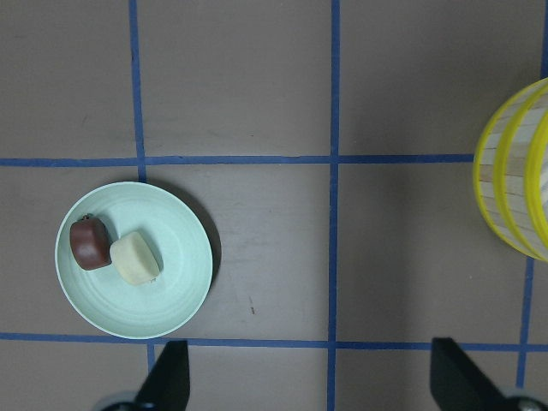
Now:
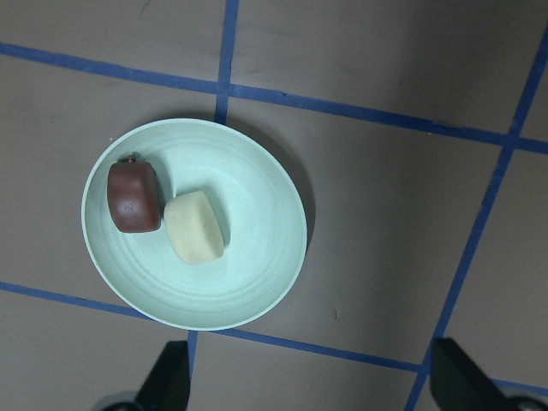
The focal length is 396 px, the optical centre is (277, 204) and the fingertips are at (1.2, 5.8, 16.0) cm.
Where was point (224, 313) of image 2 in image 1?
[168, 322]
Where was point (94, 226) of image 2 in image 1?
[66, 272]
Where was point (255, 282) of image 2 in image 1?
[187, 294]
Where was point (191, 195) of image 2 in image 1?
[128, 234]
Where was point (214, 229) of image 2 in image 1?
[147, 255]
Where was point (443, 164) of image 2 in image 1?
[296, 183]
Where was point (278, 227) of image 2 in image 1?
[195, 249]
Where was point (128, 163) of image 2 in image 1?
[84, 220]
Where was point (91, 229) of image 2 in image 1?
[64, 274]
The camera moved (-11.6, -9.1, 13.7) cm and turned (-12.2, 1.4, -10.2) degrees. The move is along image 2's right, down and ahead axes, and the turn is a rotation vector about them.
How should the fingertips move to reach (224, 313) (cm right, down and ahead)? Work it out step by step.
In image 1: (168, 322)
Lens distortion: small
Corrected for the turn = (168, 322) rotated by (12.2, -1.4, 10.2) degrees = (150, 214)
Parallax in y = 214 - 313 = -99 px
Pixels from centre = 214 - 204 = 10 px
Depth = (focal length × move down - pixels from centre × move ahead) / parallax = (396 × (-9.1) - 10 × 13.7) / (-99) = (-3603.6 - 137) / (-99) = -3740.6 / (-99) = 37.8 cm
Right of the camera = (x - centre x) × depth / focal length = (224 - 277) × 37.8 / 396 = -5.1 cm
Down from the camera = (y - centre y) × depth / focal length = (313 - 204) × 37.8 / 396 = 10.4 cm
From the fingertips = (right, down, depth) - fingertips = (-5.1, 10.4, 37.8) - (1.2, 5.8, 16.0) = (-6.3, 4.6, 21.8) cm
Between the fingers? no
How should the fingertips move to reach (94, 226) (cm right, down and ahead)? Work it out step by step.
In image 1: (66, 272)
Lens distortion: small
Corrected for the turn = (66, 272) rotated by (12.2, -1.4, 10.2) degrees = (53, 148)
Parallax in y = 148 - 226 = -78 px
Pixels from centre = 148 - 204 = -56 px
Depth = (focal length × move down - pixels from centre × move ahead) / parallax = (396 × (-9.1) - (-56) × 13.7) / (-78) = (-3603.6 - (-767.2)) / (-78) = -2836.4 / (-78) = 36.4 cm
Right of the camera = (x - centre x) × depth / focal length = (94 - 277) × 36.4 / 396 = -16.8 cm
Down from the camera = (y - centre y) × depth / focal length = (226 - 204) × 36.4 / 396 = 2.0 cm
From the fingertips = (right, down, depth) - fingertips = (-16.8, 2.0, 36.4) - (1.2, 5.8, 16.0) = (-18.0, -3.8, 20.4) cm
Between the fingers? no
